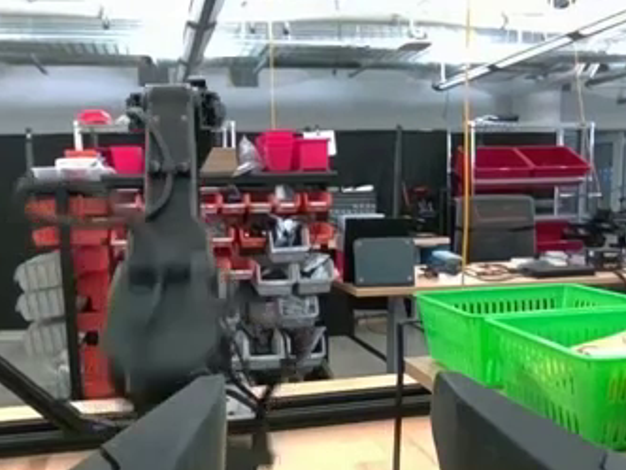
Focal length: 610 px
### In the direction the gripper is pointing, how far off is the basket near (577, 387)?
That'd be 7.5 inches.

### If I wanted my jaws lined up with the basket near (577, 387), how far would I slide sideways?
It comes to 6.0 inches right.

